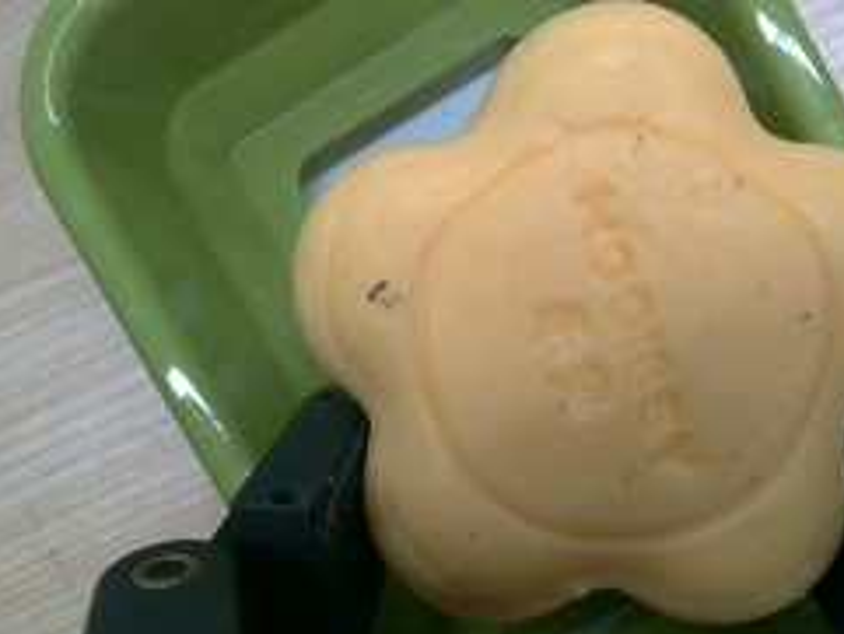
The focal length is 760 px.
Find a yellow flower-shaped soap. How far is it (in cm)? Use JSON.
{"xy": [618, 281], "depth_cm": 6.3}
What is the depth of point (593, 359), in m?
0.064
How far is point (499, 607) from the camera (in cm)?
7.3
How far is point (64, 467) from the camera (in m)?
0.137
